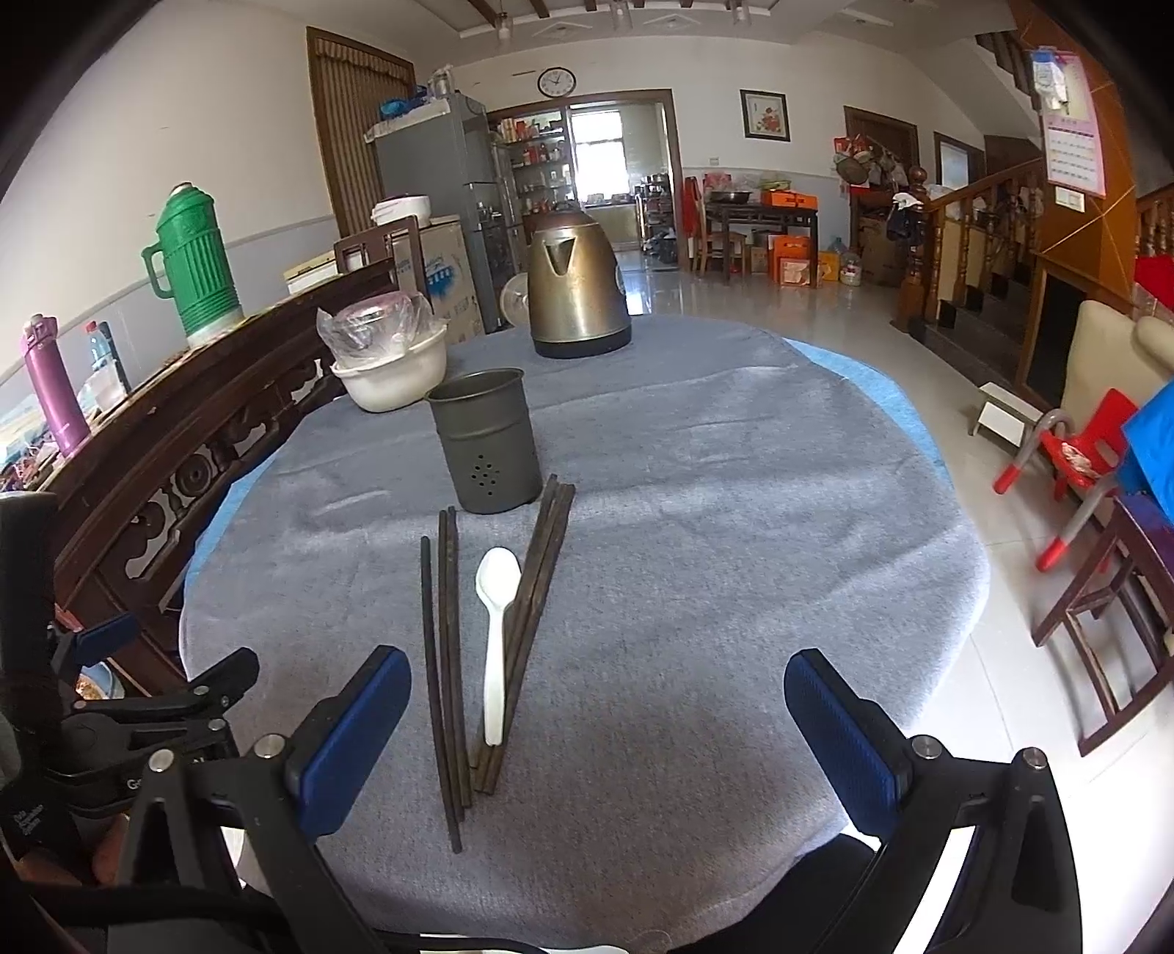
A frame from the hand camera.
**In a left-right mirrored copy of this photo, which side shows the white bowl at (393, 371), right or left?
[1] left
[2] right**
[2]

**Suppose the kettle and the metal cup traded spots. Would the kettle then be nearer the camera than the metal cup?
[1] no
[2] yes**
[2]

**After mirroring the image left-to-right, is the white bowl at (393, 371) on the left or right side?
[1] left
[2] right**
[2]

